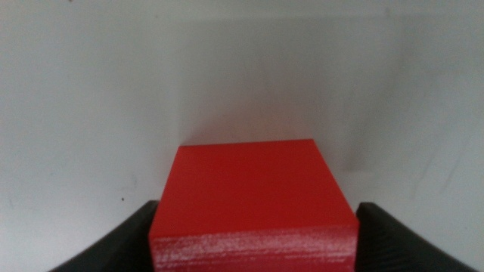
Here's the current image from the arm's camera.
- How far above or below the gripper's pointing line does the red cube seen at (254,214) sit in the in-hand camera?
- That's 2.1 cm up, gripper frame.
- So how far away from us is the red cube seen at (254,214) in this picture?
- Depth: 9.0 cm.
